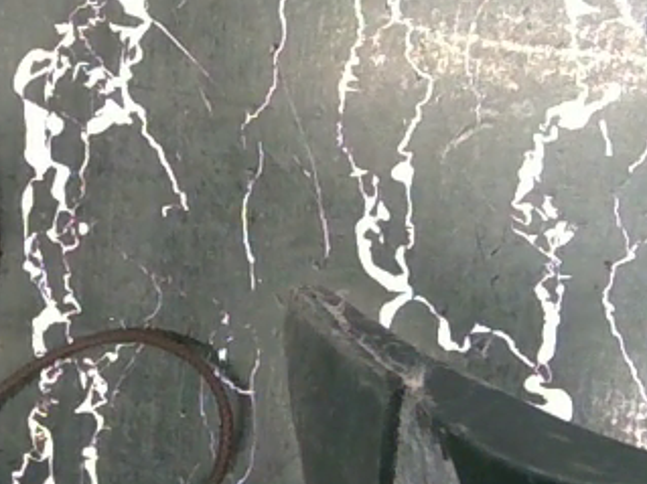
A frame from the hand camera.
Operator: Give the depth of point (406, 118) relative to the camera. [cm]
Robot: 31.8 cm.
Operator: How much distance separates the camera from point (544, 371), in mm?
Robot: 317 mm.
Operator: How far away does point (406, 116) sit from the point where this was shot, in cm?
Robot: 31.8 cm.
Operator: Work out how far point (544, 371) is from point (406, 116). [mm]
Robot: 97 mm.
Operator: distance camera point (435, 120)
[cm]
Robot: 31.7 cm.
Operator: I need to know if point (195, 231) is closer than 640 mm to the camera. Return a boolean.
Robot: True
